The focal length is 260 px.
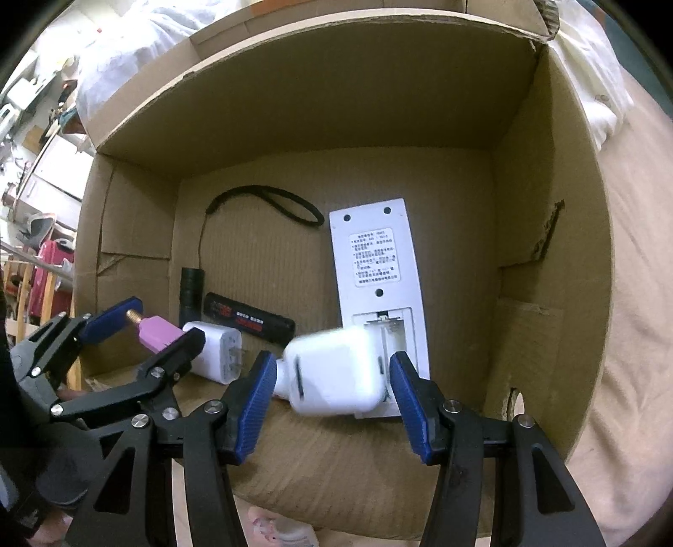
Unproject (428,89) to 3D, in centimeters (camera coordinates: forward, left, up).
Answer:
(8.7, -4.3, 9.4)

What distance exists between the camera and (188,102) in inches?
3.68

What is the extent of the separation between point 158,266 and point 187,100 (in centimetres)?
15.7

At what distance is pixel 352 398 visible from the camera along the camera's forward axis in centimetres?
11.5

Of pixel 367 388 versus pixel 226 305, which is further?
pixel 226 305

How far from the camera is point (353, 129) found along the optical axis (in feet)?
0.439

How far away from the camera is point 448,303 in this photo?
143 millimetres

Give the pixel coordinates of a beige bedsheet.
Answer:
(634, 337)

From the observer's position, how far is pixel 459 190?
0.139 m

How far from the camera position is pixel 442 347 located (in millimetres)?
144

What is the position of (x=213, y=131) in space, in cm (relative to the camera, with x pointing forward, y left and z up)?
(12.9, 7.8, 10.3)

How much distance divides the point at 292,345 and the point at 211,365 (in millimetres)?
79

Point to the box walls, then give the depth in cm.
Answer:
(546, 236), 7.7 cm

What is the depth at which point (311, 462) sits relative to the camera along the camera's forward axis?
101 mm

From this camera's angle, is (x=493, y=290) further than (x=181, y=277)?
No

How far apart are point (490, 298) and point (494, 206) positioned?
57 mm

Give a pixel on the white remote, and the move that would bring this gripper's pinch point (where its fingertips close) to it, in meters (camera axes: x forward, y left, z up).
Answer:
[374, 269], offset (0.006, -0.019, 0.048)

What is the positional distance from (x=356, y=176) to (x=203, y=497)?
0.175 meters

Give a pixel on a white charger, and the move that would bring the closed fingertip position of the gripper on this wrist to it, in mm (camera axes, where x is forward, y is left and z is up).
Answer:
(219, 351), offset (34, 81, -5)

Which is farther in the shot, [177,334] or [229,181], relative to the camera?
[229,181]

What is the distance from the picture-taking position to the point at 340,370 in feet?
0.385

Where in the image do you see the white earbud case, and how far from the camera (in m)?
(337, 375), 0.118 m

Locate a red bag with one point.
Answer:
(46, 278)
